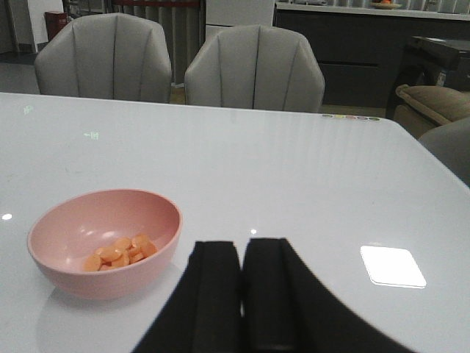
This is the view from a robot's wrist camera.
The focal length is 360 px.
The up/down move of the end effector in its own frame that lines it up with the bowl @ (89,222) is 11.2 centimeters down.
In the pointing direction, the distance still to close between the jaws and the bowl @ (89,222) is 23.1 centimeters.
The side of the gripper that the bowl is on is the left.
